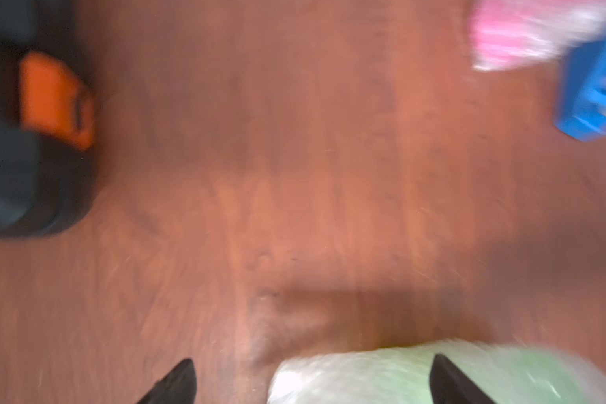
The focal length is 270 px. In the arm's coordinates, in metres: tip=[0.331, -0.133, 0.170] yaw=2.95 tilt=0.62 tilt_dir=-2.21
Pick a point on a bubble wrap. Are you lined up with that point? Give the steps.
Bubble wrap: pixel (541, 11)
Going straight down, the gripper lands at: (267, 286)
Offset right in the image: about 0.264 m
Offset up in the image: about 0.253 m
Image right, in the arm's axes = (cos(yaw), sin(yaw)) = (cos(2.95), sin(2.95)) = (-0.982, 0.190)
Image up, in the arm's axes = (-sin(yaw), cos(yaw)) = (-0.190, -0.982)
Move = offset right * image right + offset up * image up = 0.264 * (-0.982, 0.190) + 0.253 * (-0.190, -0.982) = (-0.307, -0.198) m
New position = tip + move = (0.331, -0.133) + (-0.307, -0.198) = (0.024, -0.331) m
Length of the move = sqrt((-0.307)^2 + (-0.198)^2) = 0.365 m
Lined up (within 0.02 m)? 0.365 >= 0.02, so no
